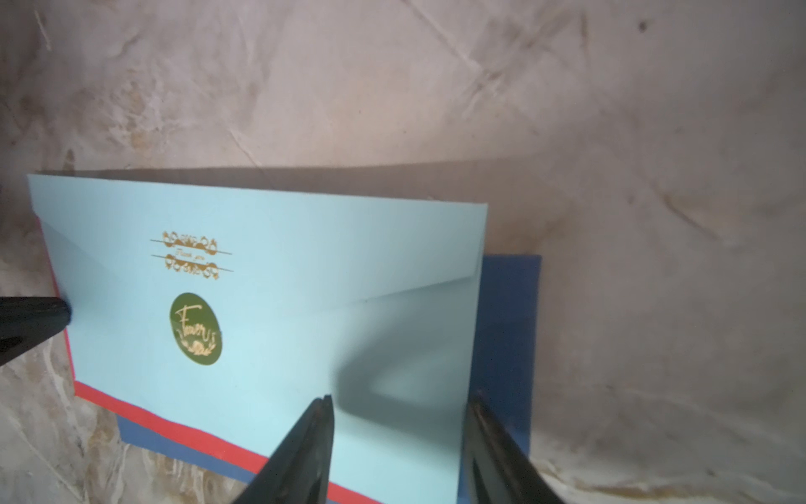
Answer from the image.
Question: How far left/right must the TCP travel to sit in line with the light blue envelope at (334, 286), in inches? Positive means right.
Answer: -1

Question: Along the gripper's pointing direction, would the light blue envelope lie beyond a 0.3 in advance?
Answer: yep

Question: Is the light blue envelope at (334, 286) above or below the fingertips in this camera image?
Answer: above

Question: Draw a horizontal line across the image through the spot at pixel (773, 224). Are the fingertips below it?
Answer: yep

